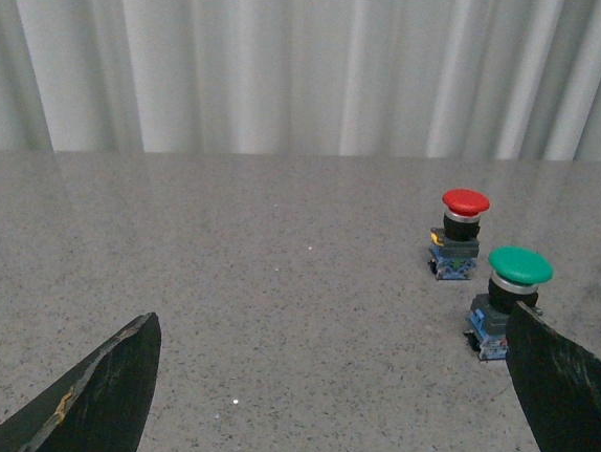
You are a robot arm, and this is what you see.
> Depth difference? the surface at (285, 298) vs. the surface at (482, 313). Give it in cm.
5.8cm
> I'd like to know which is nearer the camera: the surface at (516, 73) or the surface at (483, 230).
The surface at (483, 230)
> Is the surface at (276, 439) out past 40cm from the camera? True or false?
False
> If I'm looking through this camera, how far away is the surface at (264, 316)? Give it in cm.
33.3cm
